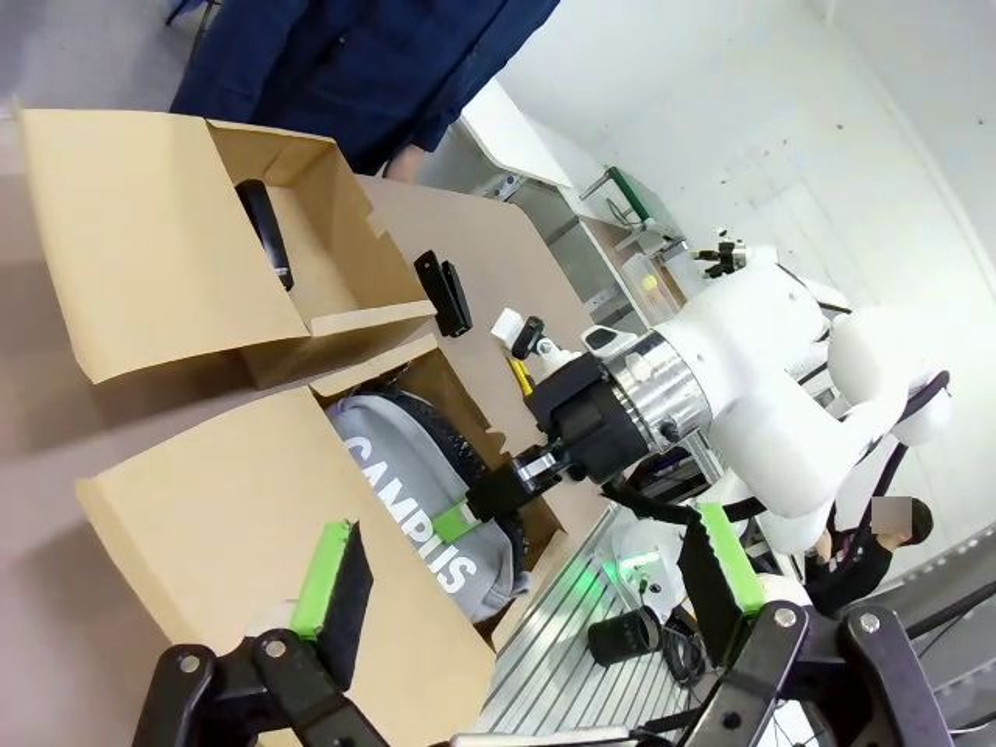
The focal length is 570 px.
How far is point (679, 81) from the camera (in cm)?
315.4
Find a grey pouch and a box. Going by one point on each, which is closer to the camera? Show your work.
Grey pouch: pixel (399, 458), depth ≈ 44.5 cm
Box: pixel (164, 279), depth ≈ 32.1 cm
Compare the depths: 32.1 < 44.5
Closer: box
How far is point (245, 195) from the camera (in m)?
0.496
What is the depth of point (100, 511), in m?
0.205
